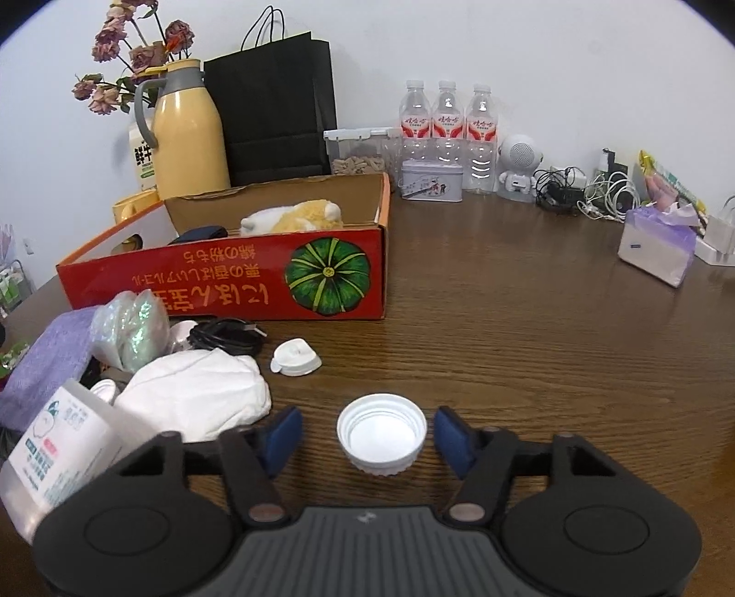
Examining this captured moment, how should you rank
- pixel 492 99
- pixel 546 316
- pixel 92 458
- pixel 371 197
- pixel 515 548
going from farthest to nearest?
pixel 492 99
pixel 371 197
pixel 546 316
pixel 92 458
pixel 515 548

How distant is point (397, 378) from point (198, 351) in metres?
0.129

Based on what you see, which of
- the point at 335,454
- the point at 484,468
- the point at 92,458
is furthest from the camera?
the point at 335,454

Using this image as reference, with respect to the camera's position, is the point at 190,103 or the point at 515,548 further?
the point at 190,103

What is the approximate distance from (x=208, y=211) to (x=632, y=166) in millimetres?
815

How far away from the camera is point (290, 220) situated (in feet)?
0.963

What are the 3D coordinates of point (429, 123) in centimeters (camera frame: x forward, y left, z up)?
(54.2, -11.2, 38.5)

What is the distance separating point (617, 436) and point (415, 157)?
0.580m

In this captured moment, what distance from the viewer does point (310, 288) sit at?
0.235m

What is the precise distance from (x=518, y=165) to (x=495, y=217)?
6.95 inches

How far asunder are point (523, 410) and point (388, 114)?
0.630 metres

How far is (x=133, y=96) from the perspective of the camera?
18.33 inches

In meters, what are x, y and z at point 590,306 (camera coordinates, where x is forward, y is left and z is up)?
(0.259, -0.199, 0.022)

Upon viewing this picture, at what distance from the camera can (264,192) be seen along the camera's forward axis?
0.407m

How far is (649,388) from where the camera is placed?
172 millimetres

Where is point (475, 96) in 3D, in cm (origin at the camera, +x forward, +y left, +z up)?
(51.4, -20.3, 44.7)

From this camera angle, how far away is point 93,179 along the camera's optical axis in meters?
0.755

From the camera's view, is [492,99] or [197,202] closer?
[197,202]

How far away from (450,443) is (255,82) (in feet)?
2.208

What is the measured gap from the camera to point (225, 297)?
0.793 ft

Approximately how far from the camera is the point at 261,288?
236mm

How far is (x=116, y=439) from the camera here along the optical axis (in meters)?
0.118

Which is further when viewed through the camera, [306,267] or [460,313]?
[460,313]
